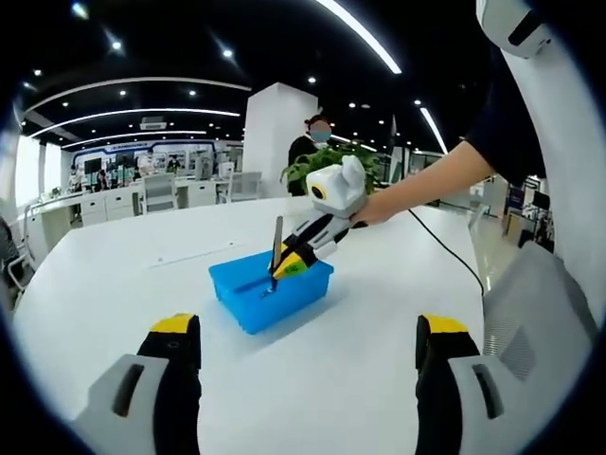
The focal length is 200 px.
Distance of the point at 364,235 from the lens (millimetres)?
662

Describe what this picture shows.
A person's arm guides a white, black and yellow gripper holding a slim tool over a blue plastic bin on a white table, with other people and desks behind.

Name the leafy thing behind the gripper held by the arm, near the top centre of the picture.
A green plant

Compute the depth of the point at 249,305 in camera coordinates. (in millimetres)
210

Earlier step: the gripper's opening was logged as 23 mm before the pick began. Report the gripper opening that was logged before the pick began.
23 mm

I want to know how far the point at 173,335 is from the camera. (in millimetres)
71

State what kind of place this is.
It is a large, open office or lab with a dark ceiling and bright strip lights.

